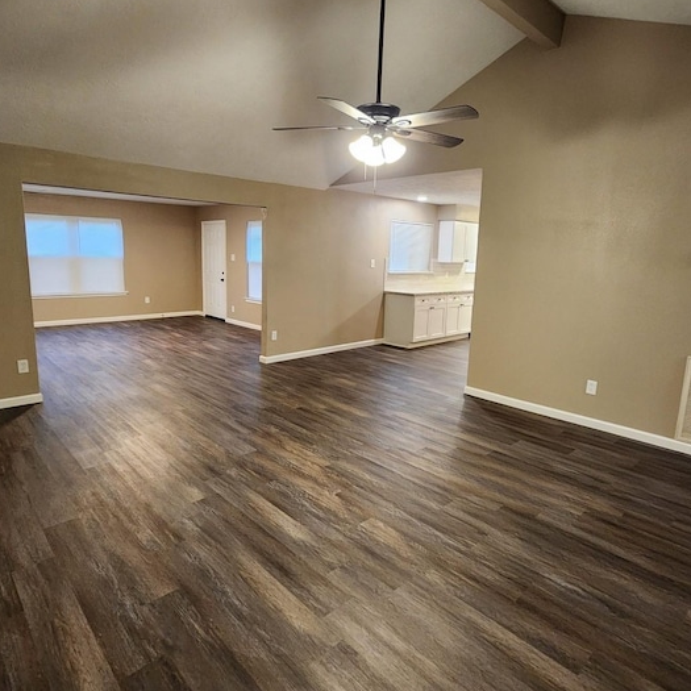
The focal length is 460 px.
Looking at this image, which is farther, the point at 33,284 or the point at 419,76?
the point at 33,284

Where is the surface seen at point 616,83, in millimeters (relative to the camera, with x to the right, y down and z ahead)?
(2176, -2106, 3649)

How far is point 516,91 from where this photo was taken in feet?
13.7

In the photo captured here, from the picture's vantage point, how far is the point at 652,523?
8.91ft

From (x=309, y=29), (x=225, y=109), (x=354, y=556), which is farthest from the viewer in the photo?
(x=225, y=109)

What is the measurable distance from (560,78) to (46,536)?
16.4ft

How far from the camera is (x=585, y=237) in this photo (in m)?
3.99

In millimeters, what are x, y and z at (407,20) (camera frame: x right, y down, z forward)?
(495, -2615, 3614)

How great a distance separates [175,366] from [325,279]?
231 cm

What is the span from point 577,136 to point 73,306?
325 inches

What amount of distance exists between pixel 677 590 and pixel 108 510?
9.65 feet

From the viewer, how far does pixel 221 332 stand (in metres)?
8.00

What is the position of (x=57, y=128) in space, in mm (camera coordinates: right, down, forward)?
(-2422, -1823, 3755)

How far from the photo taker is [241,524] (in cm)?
255

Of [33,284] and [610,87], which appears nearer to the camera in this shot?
[610,87]

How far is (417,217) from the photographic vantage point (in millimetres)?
7749

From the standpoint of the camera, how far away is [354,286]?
6.82 meters

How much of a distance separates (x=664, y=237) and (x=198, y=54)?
383cm

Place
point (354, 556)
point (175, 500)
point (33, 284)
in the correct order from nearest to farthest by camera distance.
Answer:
point (354, 556) < point (175, 500) < point (33, 284)

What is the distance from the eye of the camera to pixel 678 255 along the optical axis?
11.6 feet

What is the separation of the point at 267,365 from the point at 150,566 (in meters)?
3.77

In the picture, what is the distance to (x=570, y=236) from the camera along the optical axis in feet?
13.4

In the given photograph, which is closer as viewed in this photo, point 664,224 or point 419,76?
point 664,224
